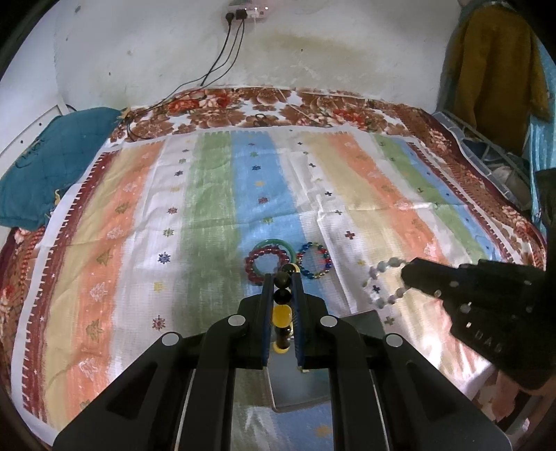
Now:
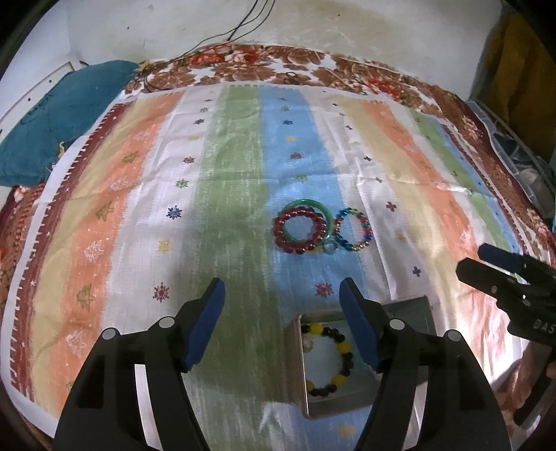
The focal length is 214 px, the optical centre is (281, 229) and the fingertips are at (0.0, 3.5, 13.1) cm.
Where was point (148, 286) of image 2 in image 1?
[148, 319]
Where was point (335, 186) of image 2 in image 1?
[297, 224]
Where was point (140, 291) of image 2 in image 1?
[142, 324]
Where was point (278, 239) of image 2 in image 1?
[249, 275]
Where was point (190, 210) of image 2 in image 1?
[178, 255]
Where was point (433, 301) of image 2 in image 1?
[395, 313]
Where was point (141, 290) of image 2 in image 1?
[143, 323]
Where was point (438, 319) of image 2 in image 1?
[401, 329]
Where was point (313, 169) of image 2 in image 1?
[279, 210]
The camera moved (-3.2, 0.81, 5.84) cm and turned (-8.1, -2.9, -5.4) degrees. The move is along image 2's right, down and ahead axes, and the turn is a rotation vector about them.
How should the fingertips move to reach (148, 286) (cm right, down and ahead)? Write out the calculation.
Match in image 1: (148, 319)
Lens distortion: too large to triangulate
Depth by eye ≈ 20.7 cm
Right of the camera ≈ -15.5 cm
Down from the camera ≈ 6.6 cm
Offset = (right, down, depth) - fingertips = (-15.5, 6.6, 20.7) - (0.0, 3.5, 13.1) = (-15.5, 3.1, 7.6) cm
Is that point where the fingertips would close? no
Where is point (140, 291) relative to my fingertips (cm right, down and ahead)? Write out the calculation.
Match in image 1: (142, 324)
Lens distortion: too large to triangulate
Depth by eye ≈ 20.2 cm
Right of the camera ≈ -16.4 cm
Down from the camera ≈ 7.3 cm
Offset = (right, down, depth) - fingertips = (-16.4, 7.3, 20.2) - (0.0, 3.5, 13.1) = (-16.4, 3.8, 7.1) cm
Is that point where the fingertips would close? no
